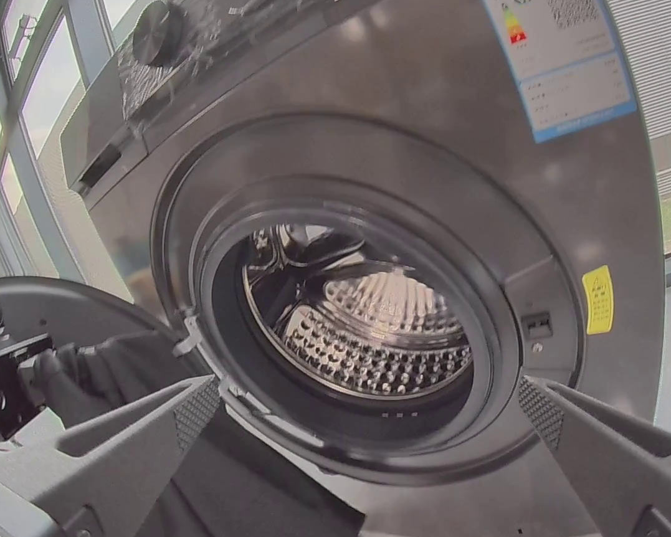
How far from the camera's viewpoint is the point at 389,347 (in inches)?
21.57

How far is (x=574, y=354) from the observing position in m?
0.217

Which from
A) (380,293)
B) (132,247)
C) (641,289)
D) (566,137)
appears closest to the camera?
(566,137)

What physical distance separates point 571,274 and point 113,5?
1.822 meters

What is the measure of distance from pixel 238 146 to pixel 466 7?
0.195 meters

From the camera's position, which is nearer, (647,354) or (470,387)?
(647,354)

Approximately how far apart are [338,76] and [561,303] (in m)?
0.222

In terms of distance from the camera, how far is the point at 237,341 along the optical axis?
414mm

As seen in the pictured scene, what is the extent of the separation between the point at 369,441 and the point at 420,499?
0.444 feet

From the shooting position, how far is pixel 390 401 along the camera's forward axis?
0.431 m

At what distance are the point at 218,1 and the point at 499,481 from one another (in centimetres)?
54.9

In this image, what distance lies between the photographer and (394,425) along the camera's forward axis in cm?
39.5

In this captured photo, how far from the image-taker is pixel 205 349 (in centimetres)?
42.3

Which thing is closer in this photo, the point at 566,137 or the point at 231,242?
the point at 566,137

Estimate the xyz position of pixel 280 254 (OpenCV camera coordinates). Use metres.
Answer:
(-0.117, -0.028, 0.683)

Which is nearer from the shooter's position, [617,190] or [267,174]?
[617,190]

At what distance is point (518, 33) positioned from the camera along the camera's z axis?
0.133 metres

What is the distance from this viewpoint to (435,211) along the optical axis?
215 mm

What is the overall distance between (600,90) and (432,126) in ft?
0.343

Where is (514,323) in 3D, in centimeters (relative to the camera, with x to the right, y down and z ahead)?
(13.8, 4.6, 23.2)

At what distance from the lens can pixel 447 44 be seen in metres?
0.151

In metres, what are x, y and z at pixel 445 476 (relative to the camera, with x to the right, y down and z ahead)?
(0.127, 0.258, 0.354)

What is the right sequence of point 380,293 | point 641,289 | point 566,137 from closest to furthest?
point 566,137
point 641,289
point 380,293
